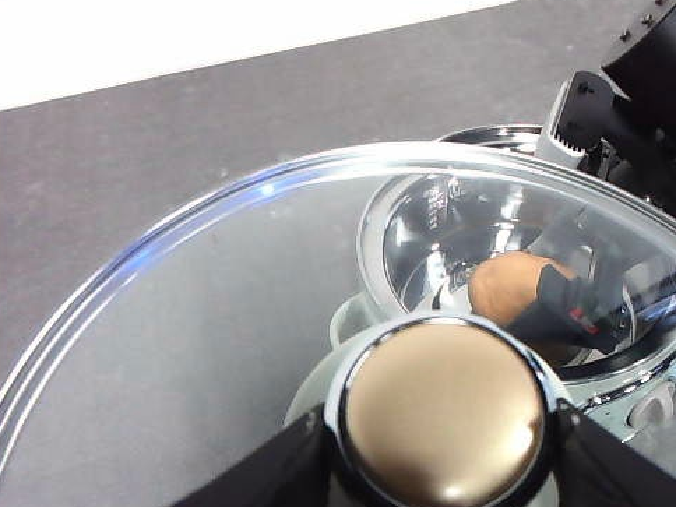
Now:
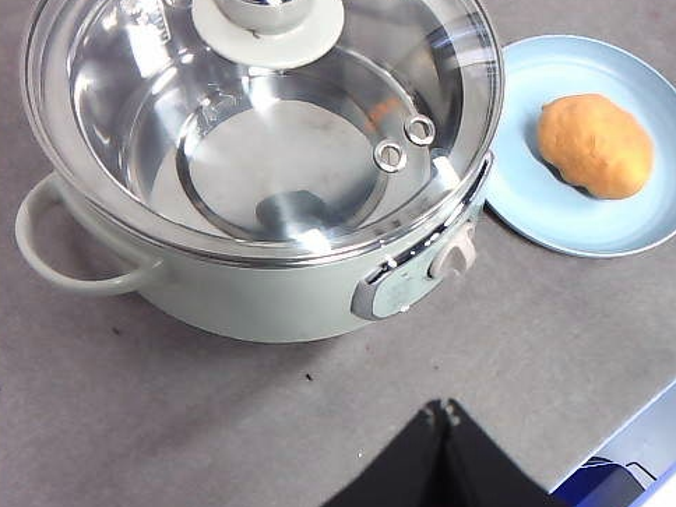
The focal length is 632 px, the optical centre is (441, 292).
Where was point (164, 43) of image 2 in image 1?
[445, 217]
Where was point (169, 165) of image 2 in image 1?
[427, 304]
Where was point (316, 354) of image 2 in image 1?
hidden
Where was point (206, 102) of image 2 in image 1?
[462, 262]
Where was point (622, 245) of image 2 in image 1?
out of view
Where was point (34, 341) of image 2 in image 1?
hidden
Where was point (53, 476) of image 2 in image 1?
out of view
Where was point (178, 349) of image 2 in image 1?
hidden
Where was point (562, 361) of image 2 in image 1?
out of view
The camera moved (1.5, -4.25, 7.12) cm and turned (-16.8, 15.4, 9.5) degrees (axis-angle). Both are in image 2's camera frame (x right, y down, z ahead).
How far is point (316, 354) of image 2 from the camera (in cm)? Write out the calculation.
In image 1: hidden, so can't triangulate
Depth by eye ≈ 42.0 cm
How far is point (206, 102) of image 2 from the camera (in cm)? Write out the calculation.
In image 1: (462, 262)
Lens distortion: small
Corrected for the turn = (462, 262) rotated by (16.8, -15.4, -9.5) degrees = (262, 75)
Disparity in x = 262 - 206 = 56 px
Pixels from centre = 262 - 441 = -179 px
Depth = (focal length * move right - pixels from centre * move ahead) / disparity = (632 * 1.5 - (-179) * 7.12) / 56 = (948 - (-1274.48)) / 56 = 2222.48 / 56 = 39.7 cm
